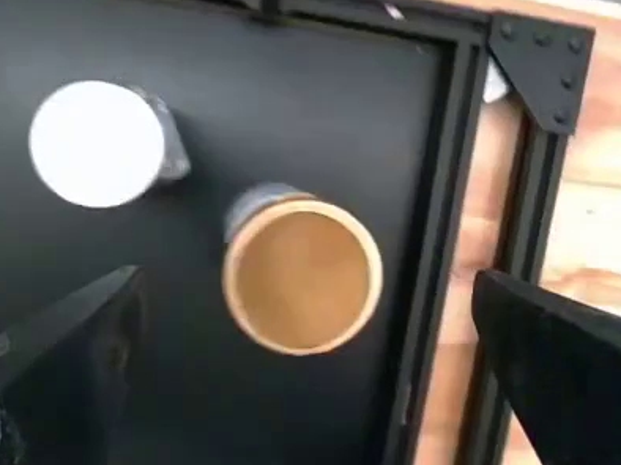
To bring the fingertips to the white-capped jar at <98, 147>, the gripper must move 7.1 cm left, 1.0 cm up and 8.7 cm forward.
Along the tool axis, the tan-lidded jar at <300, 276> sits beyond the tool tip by 7.6 cm.
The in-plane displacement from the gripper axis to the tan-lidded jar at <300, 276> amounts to 0.4 cm right and 3.7 cm down.
